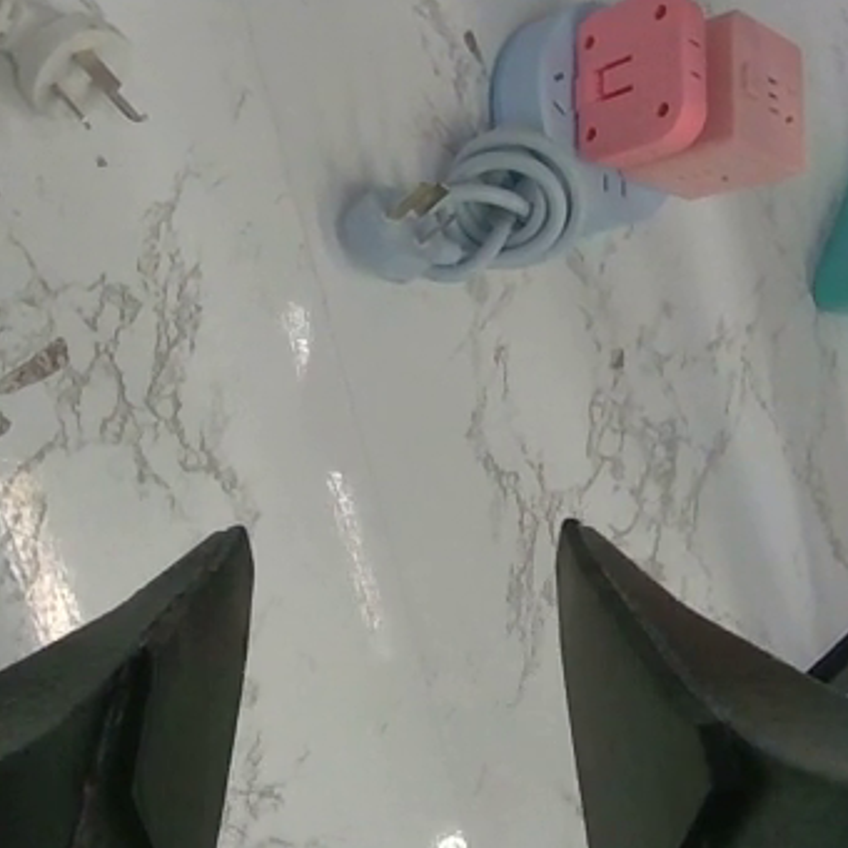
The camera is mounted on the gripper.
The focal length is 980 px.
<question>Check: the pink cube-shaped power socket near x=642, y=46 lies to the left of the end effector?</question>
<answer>No</answer>
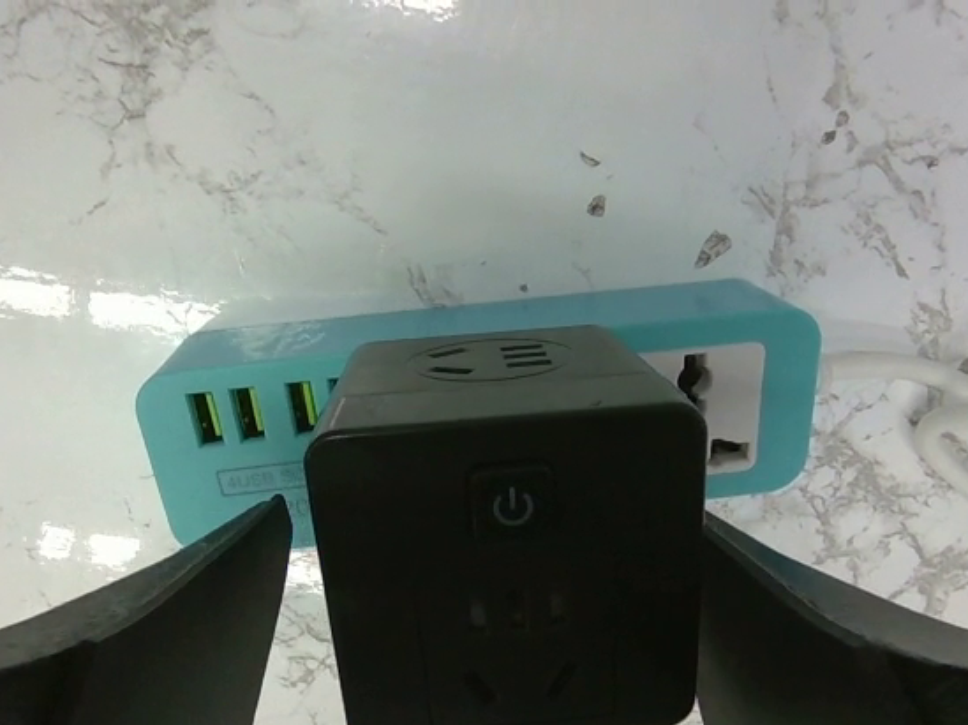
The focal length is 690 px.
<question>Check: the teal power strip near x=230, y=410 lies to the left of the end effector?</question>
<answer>Yes</answer>
